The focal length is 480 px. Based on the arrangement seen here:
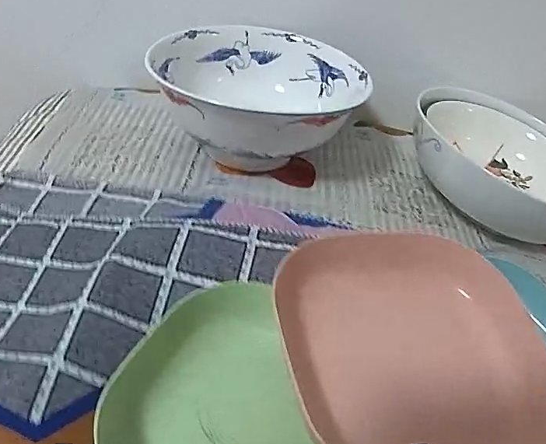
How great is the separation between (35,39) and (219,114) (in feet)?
0.950

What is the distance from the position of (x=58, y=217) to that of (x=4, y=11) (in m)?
0.298

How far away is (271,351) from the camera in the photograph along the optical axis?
0.814ft

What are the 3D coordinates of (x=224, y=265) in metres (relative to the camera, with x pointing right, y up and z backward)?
(-0.029, -0.026, -0.287)

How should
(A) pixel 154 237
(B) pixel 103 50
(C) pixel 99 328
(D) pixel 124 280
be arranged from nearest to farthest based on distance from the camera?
(C) pixel 99 328 → (D) pixel 124 280 → (A) pixel 154 237 → (B) pixel 103 50

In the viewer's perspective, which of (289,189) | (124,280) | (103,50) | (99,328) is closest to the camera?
(99,328)

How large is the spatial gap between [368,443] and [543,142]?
39.6 centimetres

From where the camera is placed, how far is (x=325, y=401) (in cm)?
20.6

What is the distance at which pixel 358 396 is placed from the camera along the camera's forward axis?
0.700 feet

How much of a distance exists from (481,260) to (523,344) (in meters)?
0.053

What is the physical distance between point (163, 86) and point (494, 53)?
0.339m

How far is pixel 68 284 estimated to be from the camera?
0.856 feet

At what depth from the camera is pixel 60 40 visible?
1.497 ft

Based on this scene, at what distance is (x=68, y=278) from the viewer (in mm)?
265

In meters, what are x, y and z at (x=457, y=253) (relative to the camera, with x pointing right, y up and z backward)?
(0.104, -0.014, -0.258)

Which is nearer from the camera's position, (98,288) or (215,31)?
(98,288)

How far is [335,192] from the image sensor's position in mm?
389

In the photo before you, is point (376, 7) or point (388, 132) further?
point (388, 132)

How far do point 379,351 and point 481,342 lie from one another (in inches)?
2.35

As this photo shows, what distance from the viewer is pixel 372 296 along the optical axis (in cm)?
25.2

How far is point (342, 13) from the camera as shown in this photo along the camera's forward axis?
43.9 cm

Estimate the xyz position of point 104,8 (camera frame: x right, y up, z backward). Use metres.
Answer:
(-0.164, 0.227, -0.439)

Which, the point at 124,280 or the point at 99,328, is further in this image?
the point at 124,280
